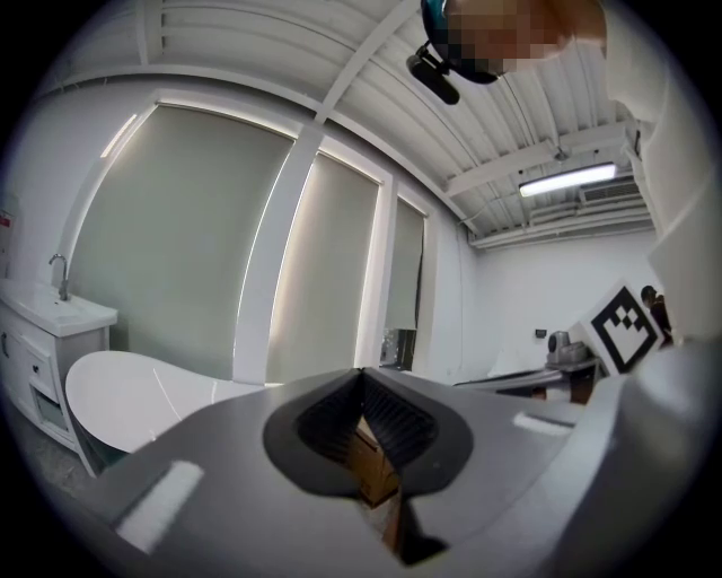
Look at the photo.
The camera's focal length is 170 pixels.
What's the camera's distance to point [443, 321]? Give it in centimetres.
201.8 centimetres from the camera.
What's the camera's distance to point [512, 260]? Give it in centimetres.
231.7 centimetres from the camera.
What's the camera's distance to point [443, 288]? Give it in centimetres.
204.1 centimetres from the camera.
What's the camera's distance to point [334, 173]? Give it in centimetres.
142.7 centimetres from the camera.
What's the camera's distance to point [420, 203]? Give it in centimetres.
200.3 centimetres from the camera.
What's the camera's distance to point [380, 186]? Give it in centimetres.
173.6 centimetres from the camera.
